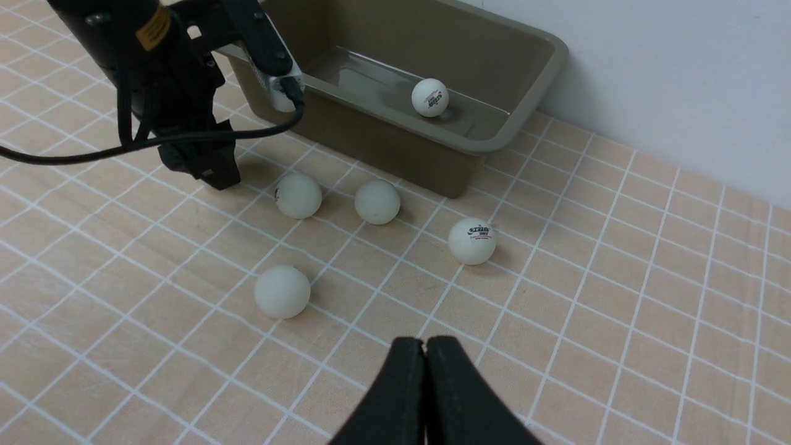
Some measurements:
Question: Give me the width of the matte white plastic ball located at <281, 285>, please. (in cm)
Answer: 3.9 cm

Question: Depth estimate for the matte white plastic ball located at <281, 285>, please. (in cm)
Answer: 40.2 cm

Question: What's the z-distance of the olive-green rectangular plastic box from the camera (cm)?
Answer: 67.3 cm

